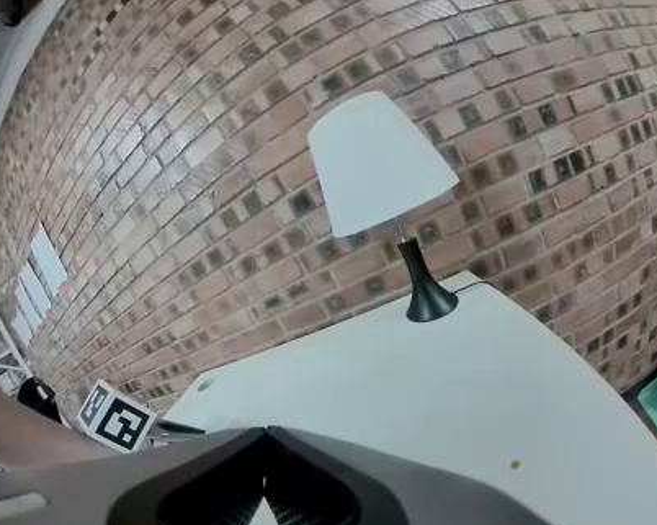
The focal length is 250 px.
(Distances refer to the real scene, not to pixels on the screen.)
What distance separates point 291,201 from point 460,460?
525 millimetres

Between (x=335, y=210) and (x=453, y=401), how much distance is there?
297mm

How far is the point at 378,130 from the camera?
12.87 inches

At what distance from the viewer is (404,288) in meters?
0.57

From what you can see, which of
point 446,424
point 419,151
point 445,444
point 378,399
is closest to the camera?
point 445,444

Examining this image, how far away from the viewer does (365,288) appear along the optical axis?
0.58 m

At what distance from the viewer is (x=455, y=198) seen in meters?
0.52

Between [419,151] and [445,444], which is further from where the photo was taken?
[419,151]

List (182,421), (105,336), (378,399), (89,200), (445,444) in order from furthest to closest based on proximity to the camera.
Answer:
(105,336)
(89,200)
(182,421)
(378,399)
(445,444)

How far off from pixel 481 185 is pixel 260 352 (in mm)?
673

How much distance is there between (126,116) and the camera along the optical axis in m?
0.52

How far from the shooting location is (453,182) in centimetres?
33.3

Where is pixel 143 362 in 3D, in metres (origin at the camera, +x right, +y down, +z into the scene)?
(-0.694, 0.367, 0.706)

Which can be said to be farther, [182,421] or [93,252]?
[93,252]

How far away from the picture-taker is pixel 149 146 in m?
0.54

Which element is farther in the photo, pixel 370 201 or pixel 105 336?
pixel 105 336

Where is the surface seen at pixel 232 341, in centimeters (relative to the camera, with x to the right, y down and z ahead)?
(-27.0, 22.3, 64.1)

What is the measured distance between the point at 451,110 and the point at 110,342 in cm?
131.2

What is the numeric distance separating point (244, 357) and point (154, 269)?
38.6cm

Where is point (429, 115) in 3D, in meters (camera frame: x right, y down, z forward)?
(0.215, -0.303, 0.490)

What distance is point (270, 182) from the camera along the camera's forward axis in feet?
1.79

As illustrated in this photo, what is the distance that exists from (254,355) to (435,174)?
1.954ft

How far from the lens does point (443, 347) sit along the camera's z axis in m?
0.34
